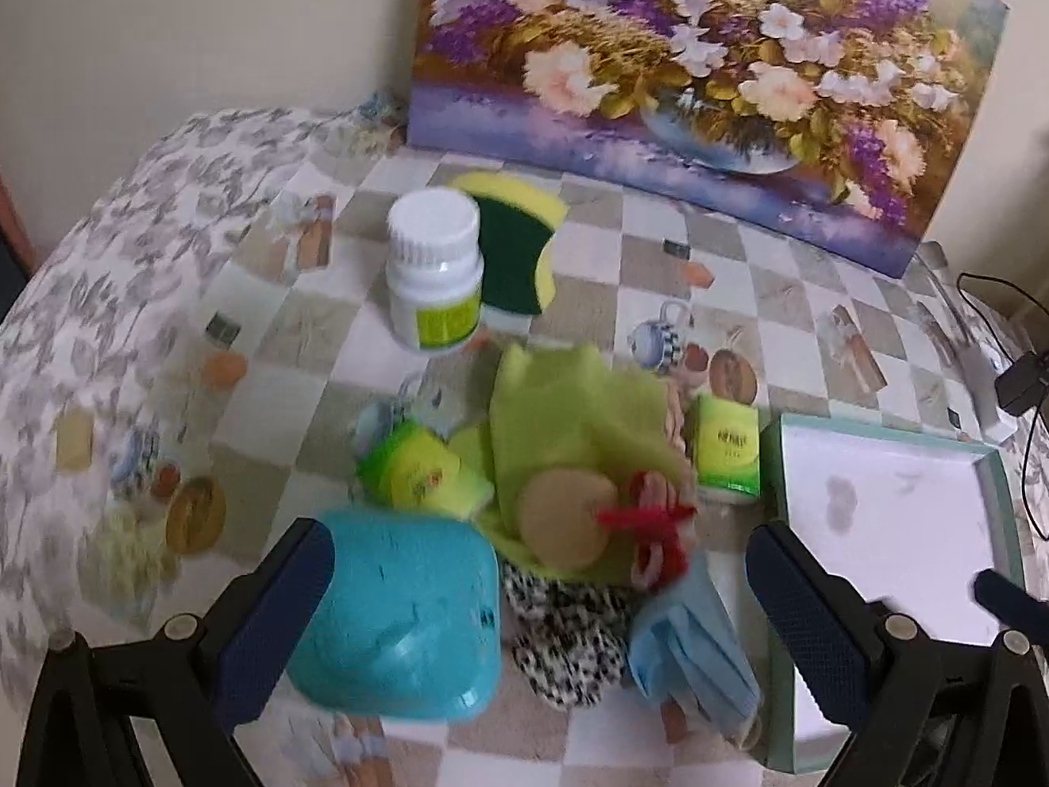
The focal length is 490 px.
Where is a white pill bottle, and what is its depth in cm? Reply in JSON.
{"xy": [435, 259], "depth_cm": 24.9}
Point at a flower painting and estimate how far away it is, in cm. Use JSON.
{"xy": [687, 18], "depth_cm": 33.4}
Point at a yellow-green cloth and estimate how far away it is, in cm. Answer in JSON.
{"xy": [563, 409], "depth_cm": 24.6}
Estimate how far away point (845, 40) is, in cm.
30.8
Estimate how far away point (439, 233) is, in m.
0.239
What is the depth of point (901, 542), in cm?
27.7
